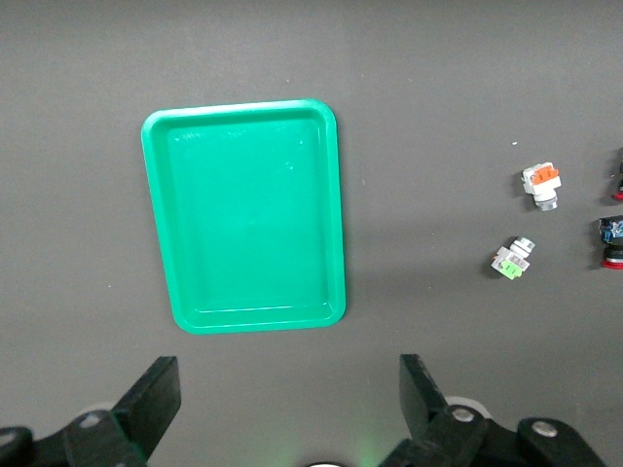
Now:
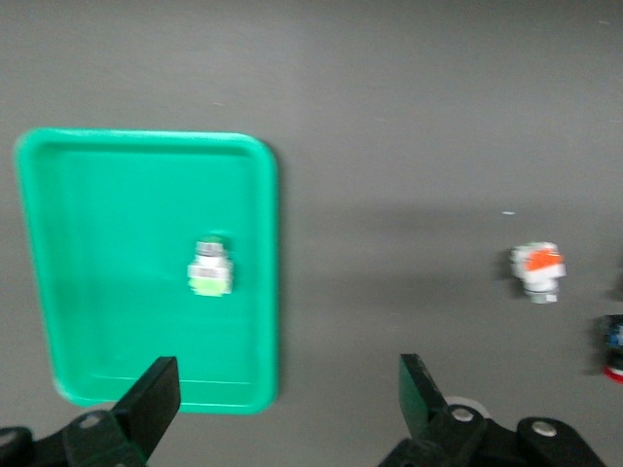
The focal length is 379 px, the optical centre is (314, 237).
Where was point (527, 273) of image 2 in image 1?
[534, 188]
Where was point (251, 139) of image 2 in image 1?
[314, 103]
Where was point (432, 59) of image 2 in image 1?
[446, 30]
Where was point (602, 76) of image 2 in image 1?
[575, 29]
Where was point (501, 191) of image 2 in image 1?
[508, 126]
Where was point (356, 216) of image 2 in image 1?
[398, 157]
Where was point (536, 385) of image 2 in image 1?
[551, 282]
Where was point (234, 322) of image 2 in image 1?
[308, 254]
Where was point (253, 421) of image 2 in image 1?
[327, 338]
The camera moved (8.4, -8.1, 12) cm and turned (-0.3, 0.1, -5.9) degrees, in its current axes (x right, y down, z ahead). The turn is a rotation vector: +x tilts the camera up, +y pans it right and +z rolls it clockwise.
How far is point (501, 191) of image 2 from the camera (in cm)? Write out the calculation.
In image 1: (508, 126)
Lens distortion: small
Without the rotation = (508, 126) rotated by (0.3, -0.1, 5.9) degrees = (518, 144)
Shift in y = 144 − 191 = -47 px
Pixels from centre = 144 − 237 = -93 px
Depth = (focal length × move down − pixels from centre × move ahead) / shift = (379 × (-8.1) − (-93) × 12) / (-47) = (-3069.9 − (-1116)) / (-47) = -1953.9 / (-47) = 41.6 cm
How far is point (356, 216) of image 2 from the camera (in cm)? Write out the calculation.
In image 1: (398, 157)
Lens distortion: small
Without the rotation = (398, 157) rotated by (0.3, -0.1, 5.9) degrees = (405, 164)
Shift in y = 164 − 216 = -52 px
Pixels from centre = 164 − 237 = -73 px
Depth = (focal length × move down − pixels from centre × move ahead) / shift = (379 × (-8.1) − (-73) × 12) / (-52) = (-3069.9 − (-876)) / (-52) = -2193.9 / (-52) = 42.2 cm
